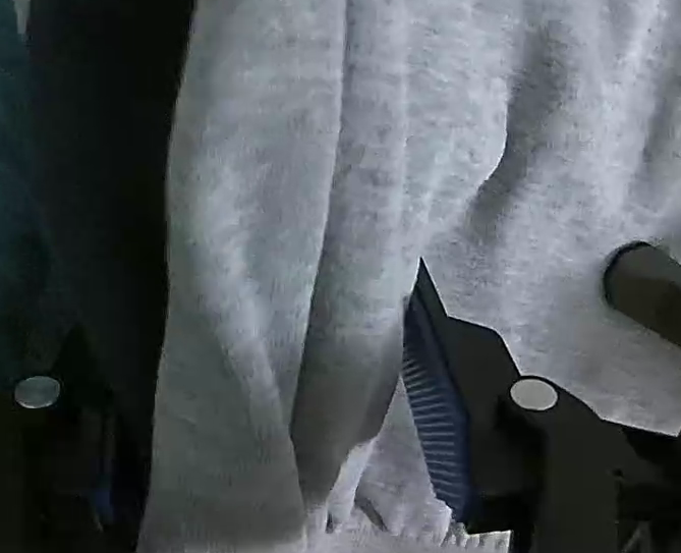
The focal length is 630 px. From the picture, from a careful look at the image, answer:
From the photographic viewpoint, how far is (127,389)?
0.280 feet

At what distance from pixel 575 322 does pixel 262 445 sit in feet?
0.462

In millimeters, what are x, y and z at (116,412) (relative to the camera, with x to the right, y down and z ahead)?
(-30, 20, 83)

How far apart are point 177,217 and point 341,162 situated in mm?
25

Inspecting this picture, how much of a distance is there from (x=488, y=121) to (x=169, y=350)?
0.088m

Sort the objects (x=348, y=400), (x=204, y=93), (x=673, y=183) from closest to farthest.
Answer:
(x=204, y=93) → (x=348, y=400) → (x=673, y=183)

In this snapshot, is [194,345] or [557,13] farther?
[557,13]

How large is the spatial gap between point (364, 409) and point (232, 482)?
1.02 inches

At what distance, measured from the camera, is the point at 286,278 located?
0.083m

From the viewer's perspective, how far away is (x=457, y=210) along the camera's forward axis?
0.141m

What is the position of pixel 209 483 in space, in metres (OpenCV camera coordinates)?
(-0.017, 0.030, 0.084)

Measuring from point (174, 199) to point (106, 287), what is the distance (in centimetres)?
2.1

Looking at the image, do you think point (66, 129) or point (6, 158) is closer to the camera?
point (66, 129)

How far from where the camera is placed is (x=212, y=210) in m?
0.074

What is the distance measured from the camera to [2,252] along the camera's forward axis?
0.428 feet

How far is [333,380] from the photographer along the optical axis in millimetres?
96

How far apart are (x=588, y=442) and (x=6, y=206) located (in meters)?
0.125

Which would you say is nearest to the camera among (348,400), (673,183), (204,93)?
(204,93)

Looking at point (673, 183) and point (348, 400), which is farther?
point (673, 183)

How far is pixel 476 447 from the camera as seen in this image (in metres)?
0.080

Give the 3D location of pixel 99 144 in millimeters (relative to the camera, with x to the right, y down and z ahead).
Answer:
(-33, -17, 81)

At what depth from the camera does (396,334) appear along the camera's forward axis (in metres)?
0.102

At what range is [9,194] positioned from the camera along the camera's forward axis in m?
0.128
